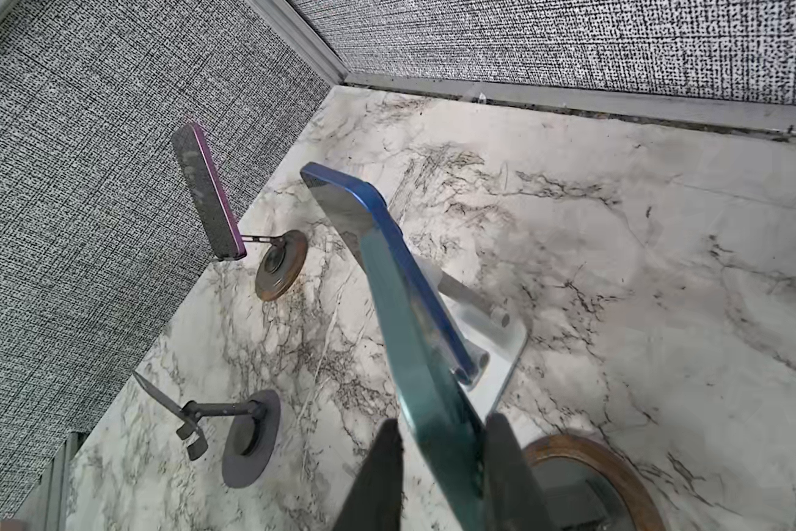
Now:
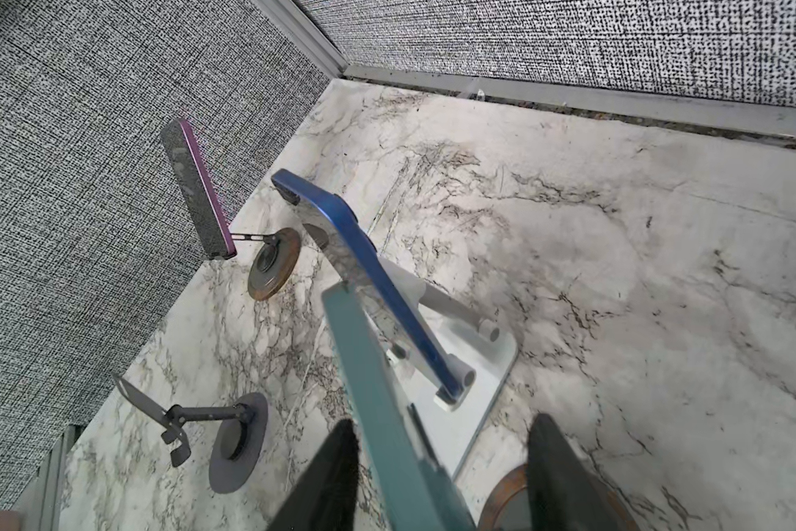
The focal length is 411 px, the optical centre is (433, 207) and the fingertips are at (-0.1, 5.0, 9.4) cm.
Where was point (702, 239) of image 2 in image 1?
[699, 225]
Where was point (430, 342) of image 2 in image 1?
[450, 324]
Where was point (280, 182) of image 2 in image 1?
[309, 173]
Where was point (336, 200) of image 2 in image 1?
[367, 186]
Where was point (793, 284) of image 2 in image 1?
[783, 263]
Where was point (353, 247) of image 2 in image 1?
[383, 229]
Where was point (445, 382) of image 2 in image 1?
[463, 363]
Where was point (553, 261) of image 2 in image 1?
[558, 252]
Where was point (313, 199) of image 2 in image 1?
[345, 185]
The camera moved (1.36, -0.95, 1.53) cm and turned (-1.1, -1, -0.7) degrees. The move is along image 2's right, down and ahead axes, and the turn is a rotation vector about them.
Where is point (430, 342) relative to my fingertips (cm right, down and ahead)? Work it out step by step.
Match in image 1: (450, 324)
Lens distortion: small
Without the rotation = (450, 324) rotated by (1.1, 1, 0.7) degrees = (456, 316)
Disparity in x = 456 - 430 = 26 px
Pixels from centre = 456 - 433 = 23 px
Depth = (focal length · move right - pixels from centre · move ahead) / disparity = (411 · 1.36 - 23 · 1.53) / 26 = (558.96 - 35.19) / 26 = 523.77 / 26 = 20.1 cm
Right of the camera ≈ -0.1 cm
Down from the camera ≈ 6.2 cm
Offset = (right, down, depth) - fingertips = (-0.1, 6.2, 20.1) - (-0.1, 5.0, 9.4) = (0.0, 1.2, 10.7) cm
Is that point where the fingertips would close? no
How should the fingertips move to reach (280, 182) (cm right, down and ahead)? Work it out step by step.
Match in image 1: (309, 173)
Lens distortion: small
Without the rotation = (309, 173) rotated by (1.1, 1, 0.7) degrees = (317, 164)
Disparity in x = 317 - 280 = 37 px
Pixels from centre = 317 - 433 = -116 px
Depth = (focal length · move right - pixels from centre · move ahead) / disparity = (411 · 1.36 - (-116) · 1.53) / 37 = (558.96 - (-177.48)) / 37 = 736.44 / 37 = 19.9 cm
Right of the camera = (x - centre x) · depth / focal length = (280 - 433) · 19.9 / 411 = -7.4 cm
Down from the camera = (y - centre y) · depth / focal length = (182 - 207) · 19.9 / 411 = -1.2 cm
Offset = (right, down, depth) - fingertips = (-7.4, -1.2, 19.9) - (-0.1, 5.0, 9.4) = (-7.3, -6.2, 10.5) cm
Is that point where the fingertips would close? no
